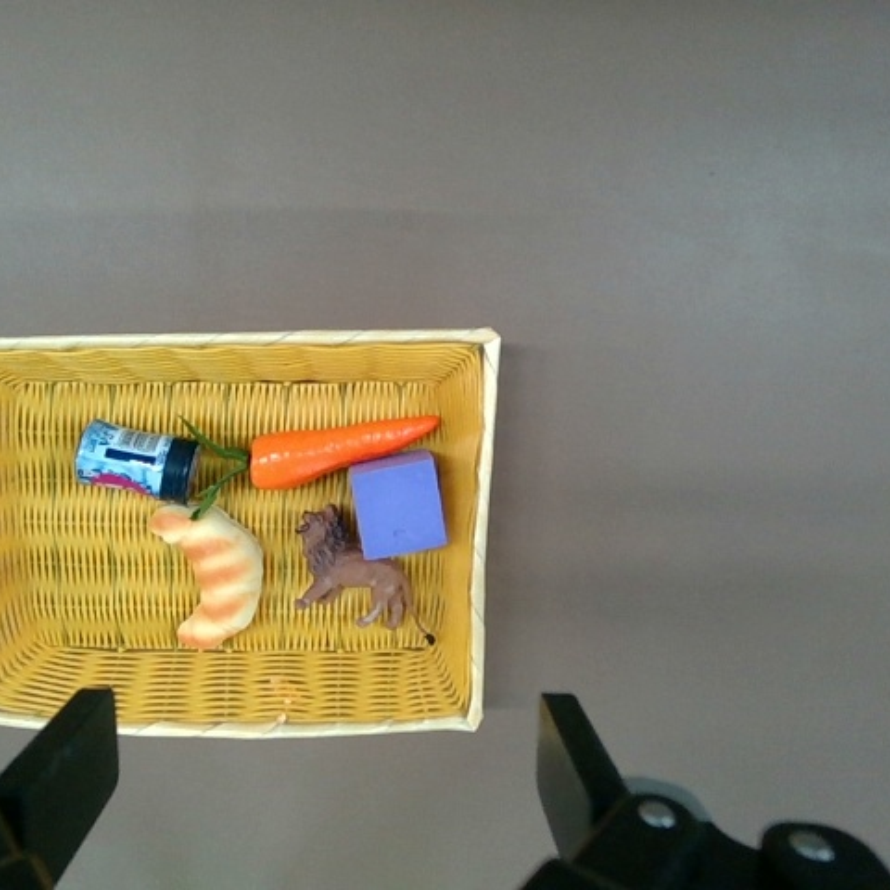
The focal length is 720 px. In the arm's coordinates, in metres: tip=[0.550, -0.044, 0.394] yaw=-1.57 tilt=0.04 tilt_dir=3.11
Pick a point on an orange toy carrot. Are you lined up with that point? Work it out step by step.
Orange toy carrot: at (342, 449)
Going straight down, the gripper lands at: (363, 450)
Offset right in the image ≈ -0.016 m
Offset up in the image ≈ 0.002 m
Image right, in the arm's axes = (cos(yaw), sin(yaw)) = (cos(-1.57), sin(-1.57)) = (0.001, -1.000)
Image up, in the arm's axes = (-sin(yaw), cos(yaw)) = (1.000, 0.001)
Move = offset right · image right + offset up · image up = -0.016 · (0.001, -1.000) + 0.002 · (1.000, 0.001) = (0.002, 0.016) m
Target = tip + move = (0.550, -0.044) + (0.002, 0.016) = (0.552, -0.028) m
Distance to move = √(0.002² + 0.016²) = 0.016 m
Lined up (within 0.02 m)? 0.016 < 0.02, so yes
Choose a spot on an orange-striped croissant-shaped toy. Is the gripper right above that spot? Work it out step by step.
Orange-striped croissant-shaped toy: at (214, 575)
Going straight down, the gripper lands at: (363, 450)
Offset right in the image ≈ -0.111 m
Offset up in the image ≈ -0.090 m
Image right, in the arm's axes = (cos(yaw), sin(yaw)) = (cos(-1.57), sin(-1.57)) = (0.001, -1.000)
Image up, in the arm's axes = (-sin(yaw), cos(yaw)) = (1.000, 0.001)
Move = offset right · image right + offset up · image up = -0.111 · (0.001, -1.000) + (-0.090) · (1.000, 0.001) = (-0.090, 0.111) m
Target = tip + move = (0.550, -0.044) + (-0.090, 0.111) = (0.460, 0.067) m
Distance to move = √((-0.090)² + 0.111²) = 0.143 m
Lined up (within 0.02 m)? 0.143 ≥ 0.02, so no
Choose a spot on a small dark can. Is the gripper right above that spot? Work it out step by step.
Small dark can: at (132, 458)
Going straight down, the gripper lands at: (363, 450)
Offset right in the image ≈ -0.162 m
Offset up in the image ≈ 0.000 m
Image right, in the arm's axes = (cos(yaw), sin(yaw)) = (cos(-1.57), sin(-1.57)) = (0.001, -1.000)
Image up, in the arm's axes = (-sin(yaw), cos(yaw)) = (1.000, 0.001)
Move = offset right · image right + offset up · image up = -0.162 · (0.001, -1.000) + 0.000 · (1.000, 0.001) = (0.000, 0.162) m
Target = tip + move = (0.550, -0.044) + (0.000, 0.162) = (0.550, 0.118) m
Distance to move = √(0.000² + 0.162²) = 0.162 m
Lined up (within 0.02 m)? 0.162 ≥ 0.02, so no
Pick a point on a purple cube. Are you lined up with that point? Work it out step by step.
Purple cube: at (397, 503)
Going straight down, the gripper lands at: (363, 450)
Offset right in the image ≈ 0.023 m
Offset up in the image ≈ -0.031 m
Image right, in the arm's axes = (cos(yaw), sin(yaw)) = (cos(-1.57), sin(-1.57)) = (0.001, -1.000)
Image up, in the arm's axes = (-sin(yaw), cos(yaw)) = (1.000, 0.001)
Move = offset right · image right + offset up · image up = 0.023 · (0.001, -1.000) + (-0.031) · (1.000, 0.001) = (-0.031, -0.023) m
Target = tip + move = (0.550, -0.044) + (-0.031, -0.023) = (0.519, -0.067) m
Distance to move = √((-0.031)² + (-0.023)²) = 0.039 m
Lined up (within 0.02 m)? 0.039 ≥ 0.02, so no
